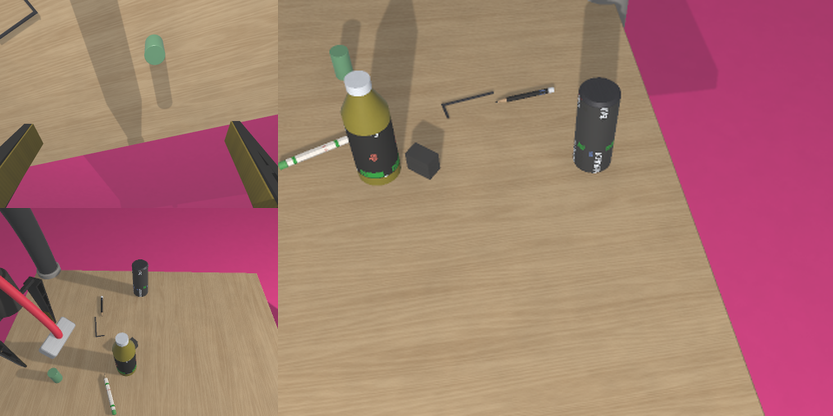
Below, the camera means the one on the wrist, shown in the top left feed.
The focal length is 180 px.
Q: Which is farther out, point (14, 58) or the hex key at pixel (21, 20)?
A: Point (14, 58).
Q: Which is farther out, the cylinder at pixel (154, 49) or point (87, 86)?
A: Point (87, 86).
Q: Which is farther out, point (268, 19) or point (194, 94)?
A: Point (194, 94).
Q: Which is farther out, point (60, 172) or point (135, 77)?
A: Point (60, 172).
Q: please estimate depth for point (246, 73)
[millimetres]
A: 284 mm.
